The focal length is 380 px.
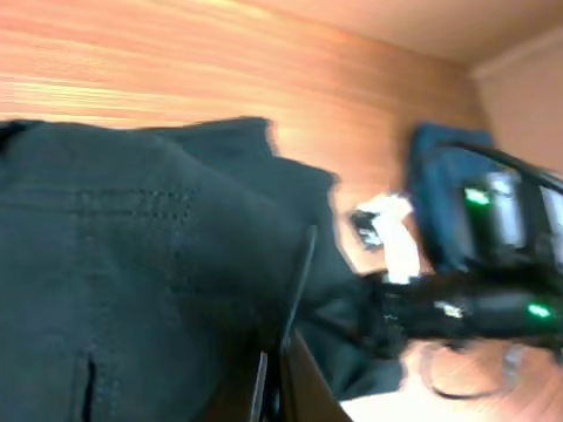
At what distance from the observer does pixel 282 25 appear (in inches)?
19.08

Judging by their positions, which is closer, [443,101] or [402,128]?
[402,128]

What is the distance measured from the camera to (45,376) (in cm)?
22.7

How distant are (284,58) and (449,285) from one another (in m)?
0.331

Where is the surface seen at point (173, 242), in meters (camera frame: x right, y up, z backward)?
(-0.083, -0.024, -0.291)

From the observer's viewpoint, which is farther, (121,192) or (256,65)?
(256,65)

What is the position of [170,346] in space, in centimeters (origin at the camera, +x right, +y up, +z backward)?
(-8.2, -10.0, -27.8)

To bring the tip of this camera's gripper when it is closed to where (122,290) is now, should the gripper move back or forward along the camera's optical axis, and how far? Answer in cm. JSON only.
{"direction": "forward", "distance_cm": 17.3}

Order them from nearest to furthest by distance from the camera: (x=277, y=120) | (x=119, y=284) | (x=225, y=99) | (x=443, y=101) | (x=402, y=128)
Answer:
(x=119, y=284), (x=225, y=99), (x=277, y=120), (x=402, y=128), (x=443, y=101)

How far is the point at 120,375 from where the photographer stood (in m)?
0.252

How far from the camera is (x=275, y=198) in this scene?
0.386m

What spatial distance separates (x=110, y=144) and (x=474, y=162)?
53.1 cm

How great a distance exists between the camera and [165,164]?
304 millimetres

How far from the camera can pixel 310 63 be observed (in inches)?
19.55

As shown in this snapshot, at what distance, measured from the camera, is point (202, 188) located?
316 millimetres

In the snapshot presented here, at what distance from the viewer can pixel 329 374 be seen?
346mm

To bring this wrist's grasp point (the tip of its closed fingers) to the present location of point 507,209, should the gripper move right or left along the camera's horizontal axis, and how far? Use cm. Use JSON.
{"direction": "right", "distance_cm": 15.9}

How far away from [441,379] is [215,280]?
1.120 ft

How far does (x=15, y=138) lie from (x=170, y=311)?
6.40 inches

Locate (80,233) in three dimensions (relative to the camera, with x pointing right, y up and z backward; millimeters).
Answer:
(-138, -16, -259)

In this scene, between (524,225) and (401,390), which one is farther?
(401,390)

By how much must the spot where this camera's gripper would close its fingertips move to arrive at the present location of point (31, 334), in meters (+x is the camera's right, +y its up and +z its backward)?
(-0.151, -0.042, -0.134)

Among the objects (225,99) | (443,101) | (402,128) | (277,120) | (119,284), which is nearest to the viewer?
(119,284)

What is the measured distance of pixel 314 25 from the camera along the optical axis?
0.525 meters

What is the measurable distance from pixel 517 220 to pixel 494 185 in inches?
1.13

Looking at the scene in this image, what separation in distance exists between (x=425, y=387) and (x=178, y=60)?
1.508 ft

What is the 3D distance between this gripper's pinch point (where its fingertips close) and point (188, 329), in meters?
0.213
